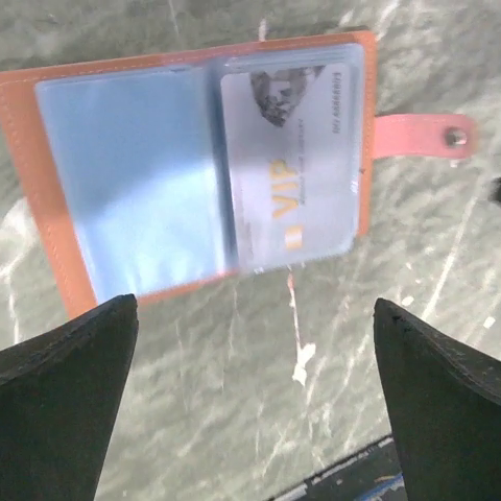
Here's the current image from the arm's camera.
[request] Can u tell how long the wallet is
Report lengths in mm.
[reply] close to 194 millimetres
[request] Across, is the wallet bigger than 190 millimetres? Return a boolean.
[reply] False
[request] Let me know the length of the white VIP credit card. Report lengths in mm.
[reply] My estimate is 88 millimetres.
